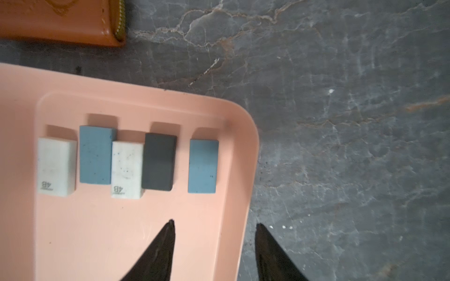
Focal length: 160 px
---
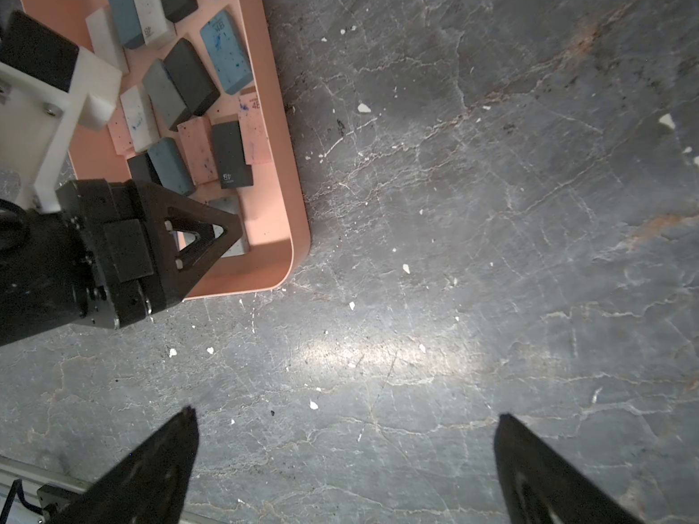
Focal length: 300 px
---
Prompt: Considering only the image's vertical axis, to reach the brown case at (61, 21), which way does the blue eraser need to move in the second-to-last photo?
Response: up

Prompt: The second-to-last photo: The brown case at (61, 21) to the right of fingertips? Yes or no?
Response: no

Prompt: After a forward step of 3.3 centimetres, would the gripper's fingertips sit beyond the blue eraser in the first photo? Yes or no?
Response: no

